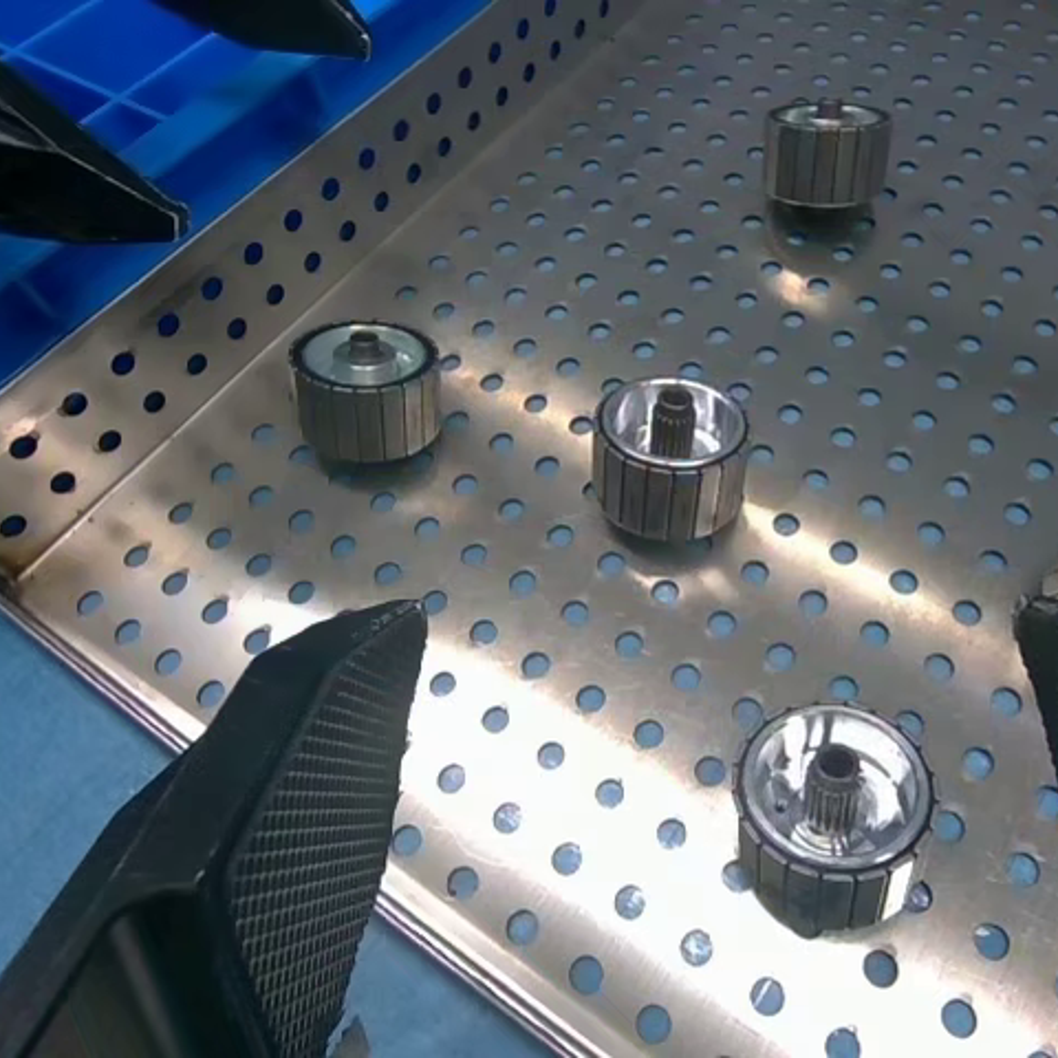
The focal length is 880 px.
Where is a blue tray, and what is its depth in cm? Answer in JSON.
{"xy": [203, 111], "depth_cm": 23.2}
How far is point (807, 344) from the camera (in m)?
0.270
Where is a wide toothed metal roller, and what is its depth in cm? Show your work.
Pixel: (832, 144)
Opposite edges: (765, 154), (887, 154)
Size in pixels = 887 - 765 = 122 px
Physical size ≈ 3.8 cm
Depth = focal length * physical size / size in pixels = 880 * 3.8 / 122 = 27.4 cm
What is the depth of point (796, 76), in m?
0.343
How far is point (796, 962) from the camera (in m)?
0.178
